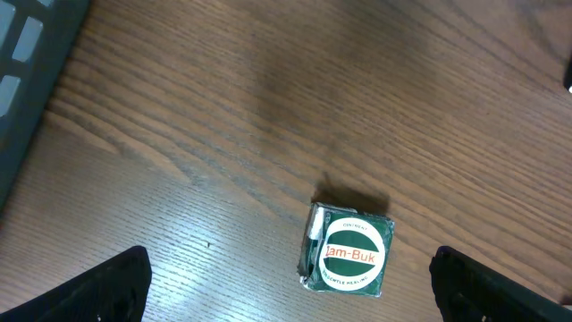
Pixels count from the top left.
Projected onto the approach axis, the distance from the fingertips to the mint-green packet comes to 4 in.
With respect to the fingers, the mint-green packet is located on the right.
